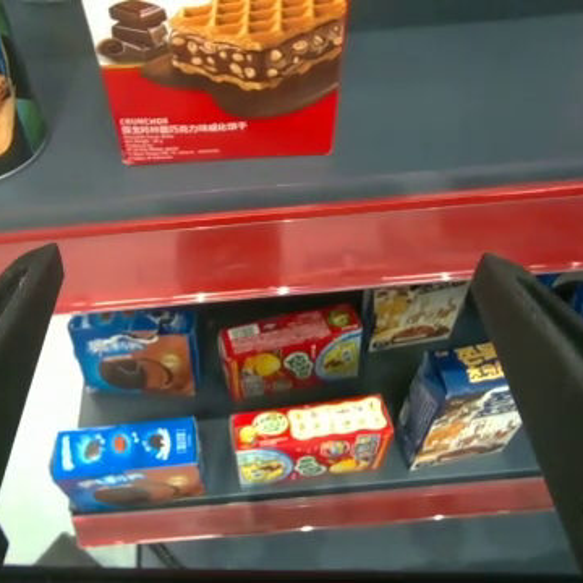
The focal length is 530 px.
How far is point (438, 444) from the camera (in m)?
0.49
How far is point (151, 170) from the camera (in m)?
0.24
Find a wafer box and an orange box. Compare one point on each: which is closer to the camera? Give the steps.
Wafer box: at (219, 67), depth ≈ 20.6 cm
Orange box: at (324, 438), depth ≈ 47.4 cm
Compare the depths: 20.6 < 47.4
Answer: wafer box
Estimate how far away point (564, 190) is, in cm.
22.0
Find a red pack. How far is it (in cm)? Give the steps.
Position in the image: (292, 350)
Opposite edges: (223, 365), (360, 338)
Size in the image = sqrt((360 - 223)^2 + (365 - 338)^2) = 140 px
True size ≈ 14.8 cm
Distance = focal length * true size / size in the image = 530 * 14.8 / 140 = 56.0 cm
